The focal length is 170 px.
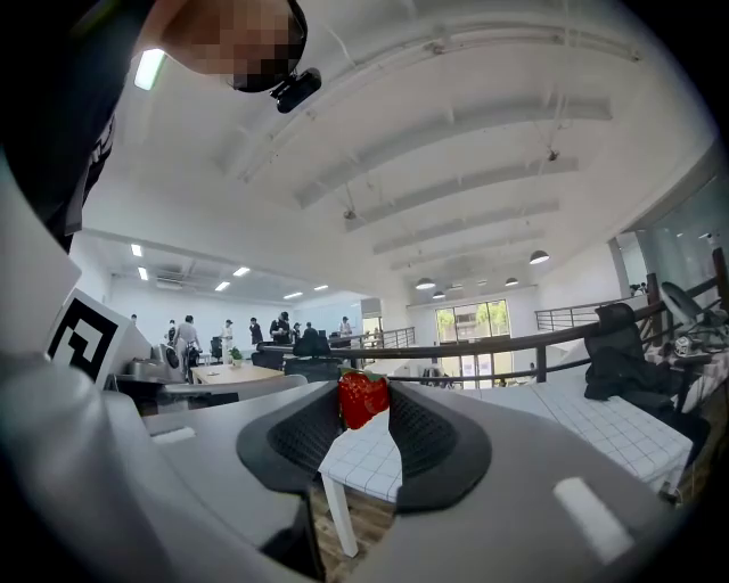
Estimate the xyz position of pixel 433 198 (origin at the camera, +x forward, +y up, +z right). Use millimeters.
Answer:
(3107, 1985, 1401)

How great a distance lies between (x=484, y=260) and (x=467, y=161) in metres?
4.084

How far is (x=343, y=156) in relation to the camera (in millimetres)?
2132

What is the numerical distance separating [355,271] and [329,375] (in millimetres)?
3496

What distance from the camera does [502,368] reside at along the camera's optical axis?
533.2cm

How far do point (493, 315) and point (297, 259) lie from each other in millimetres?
6559

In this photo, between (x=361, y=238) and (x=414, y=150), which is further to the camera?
(x=361, y=238)

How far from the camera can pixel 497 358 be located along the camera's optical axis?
18.151 feet

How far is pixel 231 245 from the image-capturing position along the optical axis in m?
1.914

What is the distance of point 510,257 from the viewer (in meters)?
4.793

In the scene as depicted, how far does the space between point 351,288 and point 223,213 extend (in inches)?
122.57

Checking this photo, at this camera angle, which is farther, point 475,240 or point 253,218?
point 475,240

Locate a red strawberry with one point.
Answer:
(362, 399)

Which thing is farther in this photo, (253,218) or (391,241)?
(391,241)

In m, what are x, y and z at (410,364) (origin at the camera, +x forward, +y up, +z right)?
(7.028, -3.009, 1.985)

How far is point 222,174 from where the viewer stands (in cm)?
170.5

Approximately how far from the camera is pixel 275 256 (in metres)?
2.520

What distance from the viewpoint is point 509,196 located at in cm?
291.3
